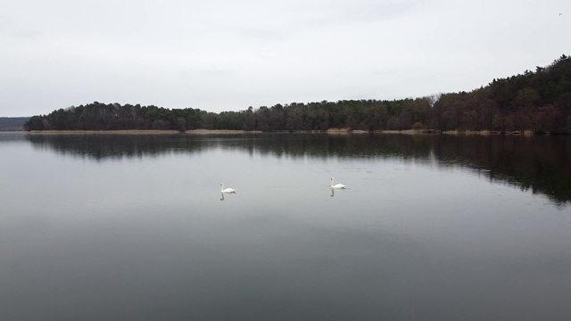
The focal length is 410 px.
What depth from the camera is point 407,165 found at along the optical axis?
2652cm

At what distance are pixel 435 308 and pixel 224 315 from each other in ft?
11.6

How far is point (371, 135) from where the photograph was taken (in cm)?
7844

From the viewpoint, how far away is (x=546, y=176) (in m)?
20.5

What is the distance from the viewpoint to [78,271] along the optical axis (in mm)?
8820

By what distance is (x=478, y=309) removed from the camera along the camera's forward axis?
692 centimetres

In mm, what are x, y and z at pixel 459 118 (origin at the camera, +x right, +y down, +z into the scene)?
(31069, -7549, 73875)

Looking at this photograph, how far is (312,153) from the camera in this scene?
3616 centimetres

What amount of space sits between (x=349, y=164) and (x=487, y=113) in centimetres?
4871

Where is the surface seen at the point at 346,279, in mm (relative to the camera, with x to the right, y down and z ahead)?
(1195, 2329, 8109)

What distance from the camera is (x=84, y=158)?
112 ft

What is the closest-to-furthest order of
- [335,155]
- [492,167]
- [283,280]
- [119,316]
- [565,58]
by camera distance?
[119,316], [283,280], [492,167], [335,155], [565,58]

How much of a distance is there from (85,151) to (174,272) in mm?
37653

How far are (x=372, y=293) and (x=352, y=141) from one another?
48650 mm

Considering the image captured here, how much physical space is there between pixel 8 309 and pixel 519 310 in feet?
28.3

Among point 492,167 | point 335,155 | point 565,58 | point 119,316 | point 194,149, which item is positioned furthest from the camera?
point 565,58

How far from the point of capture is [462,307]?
702cm

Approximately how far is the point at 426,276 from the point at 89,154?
117ft

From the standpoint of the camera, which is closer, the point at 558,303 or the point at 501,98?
the point at 558,303

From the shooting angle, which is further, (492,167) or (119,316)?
(492,167)

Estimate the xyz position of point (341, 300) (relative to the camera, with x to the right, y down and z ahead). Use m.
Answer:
(0.97, 2.44, 7.21)

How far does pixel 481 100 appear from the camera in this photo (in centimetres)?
6806

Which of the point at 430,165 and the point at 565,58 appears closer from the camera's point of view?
the point at 430,165
